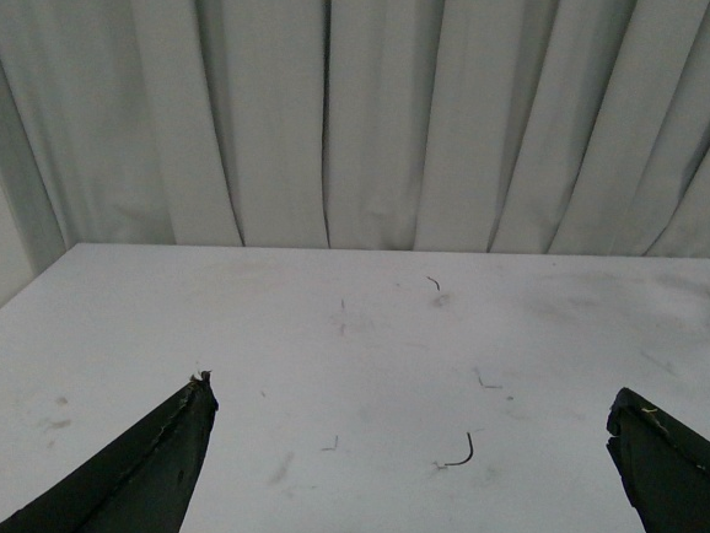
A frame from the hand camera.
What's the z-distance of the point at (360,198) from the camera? 65.7 centimeters
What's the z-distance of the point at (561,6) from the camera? 50.3 centimeters
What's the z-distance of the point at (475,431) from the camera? 41.9 centimeters
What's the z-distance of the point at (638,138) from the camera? 57.2 centimeters
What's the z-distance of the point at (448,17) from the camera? 51.0 centimeters
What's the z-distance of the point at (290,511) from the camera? 35.2 centimeters
